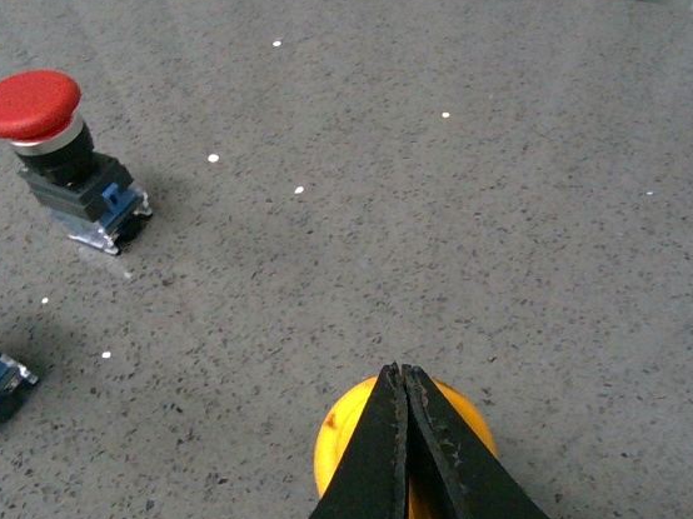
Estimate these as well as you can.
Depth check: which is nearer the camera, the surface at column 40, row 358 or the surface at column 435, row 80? the surface at column 40, row 358
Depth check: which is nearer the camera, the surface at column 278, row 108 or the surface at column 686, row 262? the surface at column 686, row 262
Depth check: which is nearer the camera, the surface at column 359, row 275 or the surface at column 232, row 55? the surface at column 359, row 275
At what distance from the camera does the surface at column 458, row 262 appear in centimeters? 22.8 cm
